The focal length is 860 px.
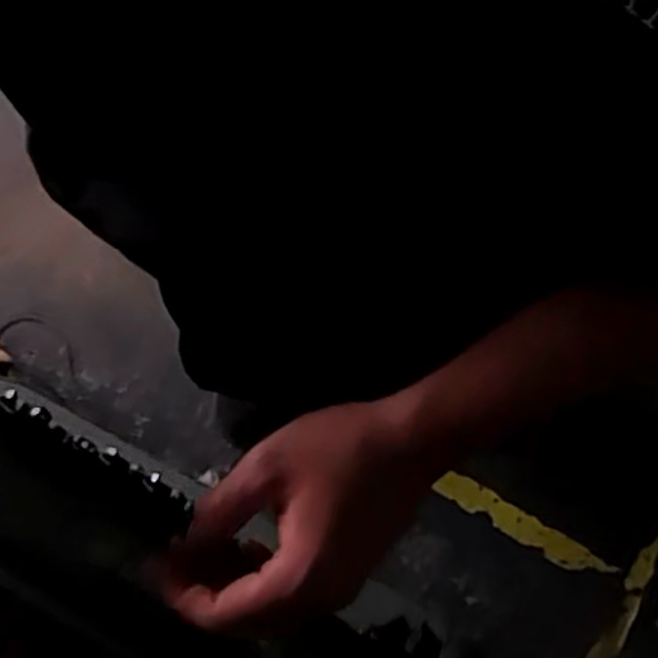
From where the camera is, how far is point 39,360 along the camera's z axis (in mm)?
1479

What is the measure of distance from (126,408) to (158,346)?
0.367 feet

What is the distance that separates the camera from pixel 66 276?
4.765ft

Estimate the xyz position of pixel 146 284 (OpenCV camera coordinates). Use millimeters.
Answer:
(-306, -76, 1484)

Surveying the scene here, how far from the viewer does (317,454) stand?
1.227 ft

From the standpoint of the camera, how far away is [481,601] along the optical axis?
133.0 cm

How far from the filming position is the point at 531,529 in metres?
1.36

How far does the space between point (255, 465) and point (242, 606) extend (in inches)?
2.29

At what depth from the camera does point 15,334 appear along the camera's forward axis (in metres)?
1.49

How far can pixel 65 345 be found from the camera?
1495mm

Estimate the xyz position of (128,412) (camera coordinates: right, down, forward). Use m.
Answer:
(-0.325, 0.136, 1.442)

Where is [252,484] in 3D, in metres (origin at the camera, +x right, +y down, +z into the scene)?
(-0.032, 0.067, 0.375)

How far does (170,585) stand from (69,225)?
1.19 metres

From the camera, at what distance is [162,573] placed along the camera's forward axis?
39.3 cm

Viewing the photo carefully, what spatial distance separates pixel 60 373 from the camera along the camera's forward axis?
4.821ft
